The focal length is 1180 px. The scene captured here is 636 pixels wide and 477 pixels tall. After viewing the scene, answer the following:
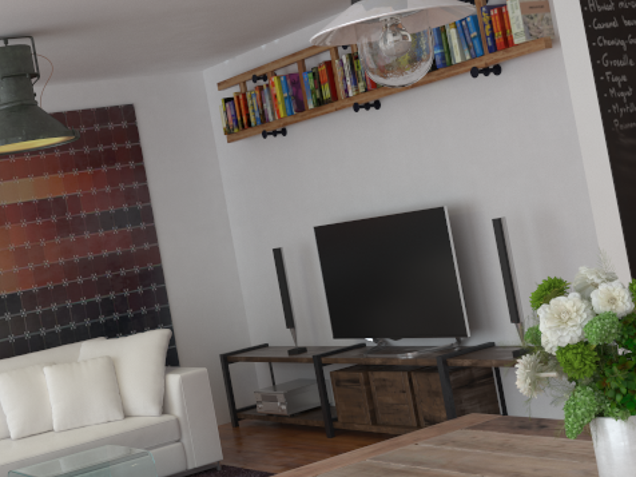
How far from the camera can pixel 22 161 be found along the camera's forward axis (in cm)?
765

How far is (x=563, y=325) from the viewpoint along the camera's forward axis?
2218mm

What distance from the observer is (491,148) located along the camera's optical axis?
625 cm

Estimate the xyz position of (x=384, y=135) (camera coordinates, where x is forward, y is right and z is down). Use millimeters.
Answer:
(6941, 382, -601)

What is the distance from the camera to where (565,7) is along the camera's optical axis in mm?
4982

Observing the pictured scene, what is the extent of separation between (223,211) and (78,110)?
1.31 metres

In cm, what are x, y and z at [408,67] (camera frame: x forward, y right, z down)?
(259, 19, -37)

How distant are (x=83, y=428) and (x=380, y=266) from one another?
6.25 ft

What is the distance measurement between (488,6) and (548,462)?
11.9ft

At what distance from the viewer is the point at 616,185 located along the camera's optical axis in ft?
16.2

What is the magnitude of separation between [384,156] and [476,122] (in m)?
0.82

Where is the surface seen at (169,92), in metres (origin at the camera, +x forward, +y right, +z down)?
(8.32, -1.06, -1.03)

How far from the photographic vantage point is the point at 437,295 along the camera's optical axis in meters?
6.49

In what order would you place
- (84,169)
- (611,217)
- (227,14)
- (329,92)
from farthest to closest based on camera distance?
(84,169), (329,92), (227,14), (611,217)

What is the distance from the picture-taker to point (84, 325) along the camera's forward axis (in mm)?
7814

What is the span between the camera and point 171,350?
26.8ft

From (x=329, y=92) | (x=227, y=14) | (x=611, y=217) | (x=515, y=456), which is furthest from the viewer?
(x=329, y=92)

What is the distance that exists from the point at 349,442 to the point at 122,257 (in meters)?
2.11

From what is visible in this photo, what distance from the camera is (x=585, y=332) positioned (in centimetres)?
219

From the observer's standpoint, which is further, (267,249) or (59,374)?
(267,249)

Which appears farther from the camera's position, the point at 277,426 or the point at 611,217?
the point at 277,426

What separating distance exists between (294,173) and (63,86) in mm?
1680
